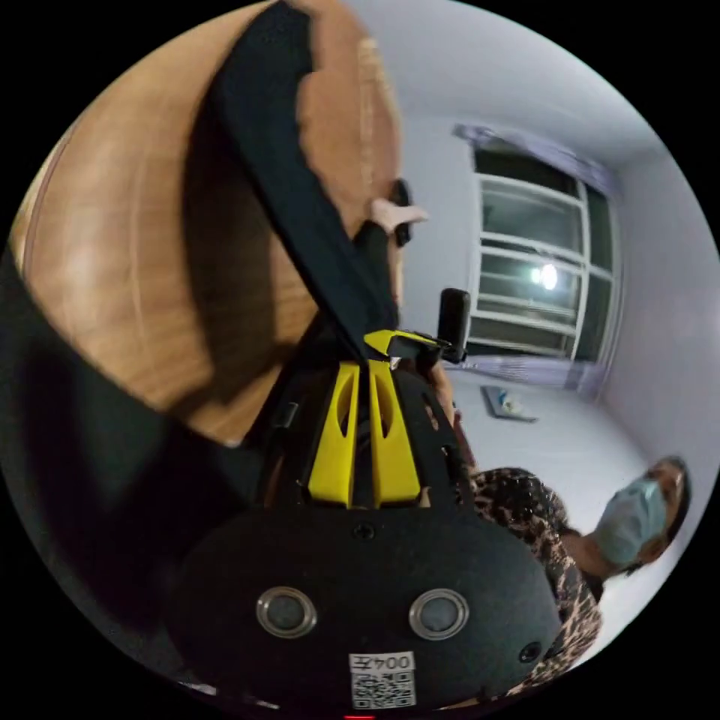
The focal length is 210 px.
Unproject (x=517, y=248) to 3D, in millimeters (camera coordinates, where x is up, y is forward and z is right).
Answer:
(1196, 1603, 1576)

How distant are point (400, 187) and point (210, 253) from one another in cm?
109.4

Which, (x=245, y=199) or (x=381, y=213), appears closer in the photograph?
(x=245, y=199)

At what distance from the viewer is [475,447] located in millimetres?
1351

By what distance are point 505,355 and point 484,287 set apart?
29.34 inches

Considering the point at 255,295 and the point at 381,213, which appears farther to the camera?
the point at 381,213

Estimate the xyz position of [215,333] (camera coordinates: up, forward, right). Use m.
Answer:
(0.034, 0.185, -0.150)

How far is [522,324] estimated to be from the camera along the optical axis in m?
1.89

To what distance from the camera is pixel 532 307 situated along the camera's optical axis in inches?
71.12

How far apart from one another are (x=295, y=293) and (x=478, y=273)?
208.1 cm

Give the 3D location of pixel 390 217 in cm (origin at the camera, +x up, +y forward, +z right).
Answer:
(48.7, 59.1, 9.1)

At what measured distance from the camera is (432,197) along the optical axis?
5.235 feet

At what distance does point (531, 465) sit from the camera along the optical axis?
111.9 cm

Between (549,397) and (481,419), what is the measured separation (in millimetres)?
1033

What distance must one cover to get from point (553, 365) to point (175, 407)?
2.77 meters

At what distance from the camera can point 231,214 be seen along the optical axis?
0.511ft

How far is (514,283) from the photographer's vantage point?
1777 mm

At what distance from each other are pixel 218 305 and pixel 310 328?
0.19m

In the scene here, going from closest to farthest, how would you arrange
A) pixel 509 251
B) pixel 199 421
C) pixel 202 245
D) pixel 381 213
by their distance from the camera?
pixel 202 245 → pixel 199 421 → pixel 381 213 → pixel 509 251

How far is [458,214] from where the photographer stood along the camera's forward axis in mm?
1603

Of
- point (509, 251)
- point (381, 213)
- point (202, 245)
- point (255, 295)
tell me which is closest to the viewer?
point (202, 245)

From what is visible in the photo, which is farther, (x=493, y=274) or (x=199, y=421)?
(x=493, y=274)

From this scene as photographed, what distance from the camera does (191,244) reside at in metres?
0.13
